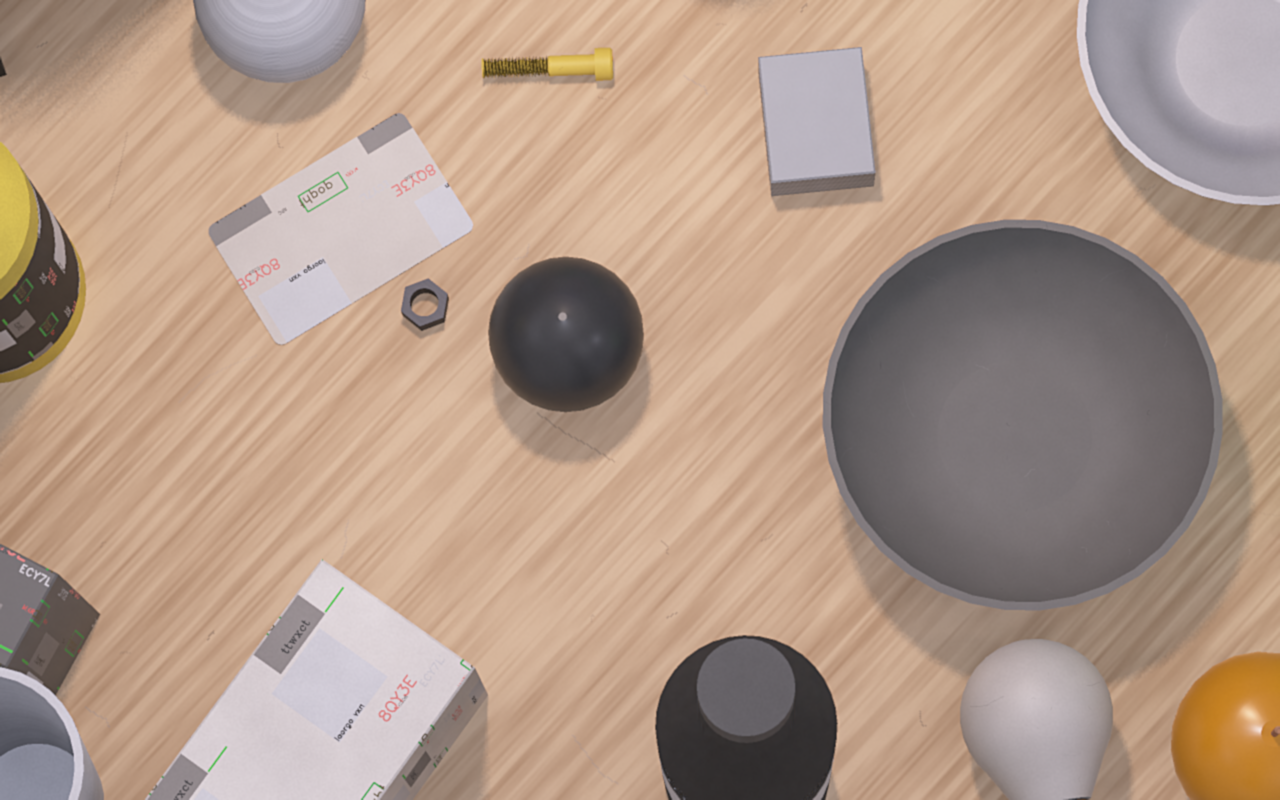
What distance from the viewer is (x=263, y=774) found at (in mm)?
1374

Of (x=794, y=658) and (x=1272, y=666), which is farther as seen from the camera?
(x=1272, y=666)

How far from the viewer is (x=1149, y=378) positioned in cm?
145.3

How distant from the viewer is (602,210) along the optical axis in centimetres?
148.8

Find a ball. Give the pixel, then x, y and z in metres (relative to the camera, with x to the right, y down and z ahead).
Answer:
(566,334), at (-0.026, -0.023, 1.421)

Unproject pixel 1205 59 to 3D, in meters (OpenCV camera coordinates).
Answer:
(0.211, -0.127, 1.489)

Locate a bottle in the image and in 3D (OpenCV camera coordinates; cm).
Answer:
(746, 724), at (3.2, 9.9, 121.5)

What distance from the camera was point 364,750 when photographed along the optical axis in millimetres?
1375

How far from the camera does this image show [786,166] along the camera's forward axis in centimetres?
146.8

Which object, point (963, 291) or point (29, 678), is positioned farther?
point (963, 291)

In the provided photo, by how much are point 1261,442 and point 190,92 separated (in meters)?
0.421

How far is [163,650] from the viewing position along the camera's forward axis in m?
1.458

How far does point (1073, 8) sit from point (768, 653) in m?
0.380

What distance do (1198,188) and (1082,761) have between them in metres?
0.214

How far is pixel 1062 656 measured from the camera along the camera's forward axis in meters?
1.403

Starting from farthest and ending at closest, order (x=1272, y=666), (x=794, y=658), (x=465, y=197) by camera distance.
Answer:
(x=465, y=197)
(x=1272, y=666)
(x=794, y=658)

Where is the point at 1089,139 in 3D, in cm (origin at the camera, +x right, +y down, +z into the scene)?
(16.8, -9.7, 148.8)

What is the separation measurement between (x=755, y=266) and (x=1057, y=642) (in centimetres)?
18.4

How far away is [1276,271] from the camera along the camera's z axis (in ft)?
4.842
